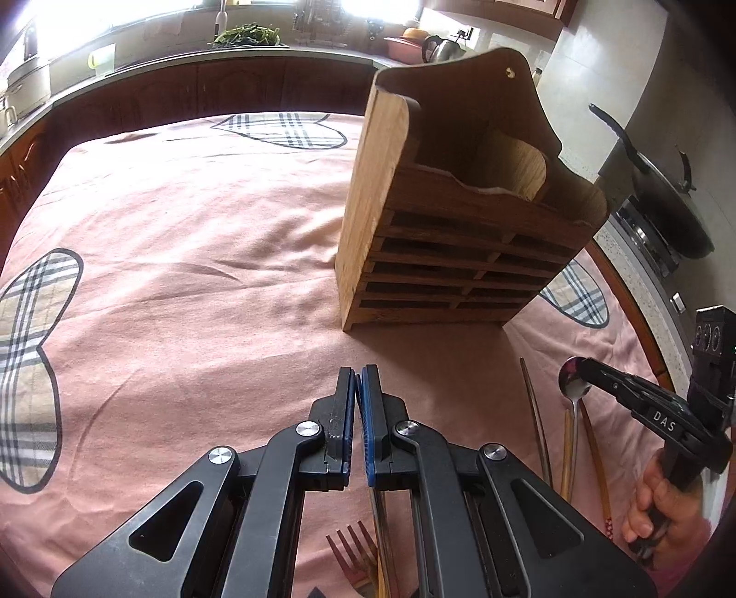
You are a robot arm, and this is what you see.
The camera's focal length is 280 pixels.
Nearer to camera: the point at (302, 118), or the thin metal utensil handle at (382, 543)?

I'd say the thin metal utensil handle at (382, 543).

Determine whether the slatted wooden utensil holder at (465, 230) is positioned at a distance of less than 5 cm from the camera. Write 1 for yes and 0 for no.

0

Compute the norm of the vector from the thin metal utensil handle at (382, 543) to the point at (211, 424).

Straight line: 11.1 cm.

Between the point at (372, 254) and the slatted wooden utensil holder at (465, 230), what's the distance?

4.5 cm or so.

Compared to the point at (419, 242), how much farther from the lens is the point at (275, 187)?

That's about 12.0 cm.

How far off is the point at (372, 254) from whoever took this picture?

12.8 cm or so.

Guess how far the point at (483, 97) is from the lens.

Approximately 11.6 cm.

